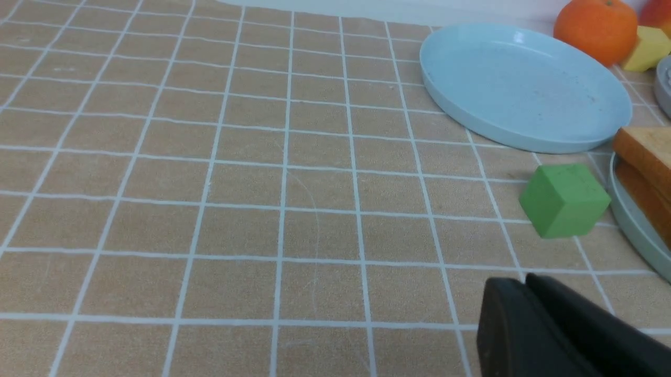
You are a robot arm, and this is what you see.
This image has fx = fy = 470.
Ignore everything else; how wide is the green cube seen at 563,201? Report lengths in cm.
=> 4.7 centimeters
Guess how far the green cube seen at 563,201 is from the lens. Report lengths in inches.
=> 11.2 inches
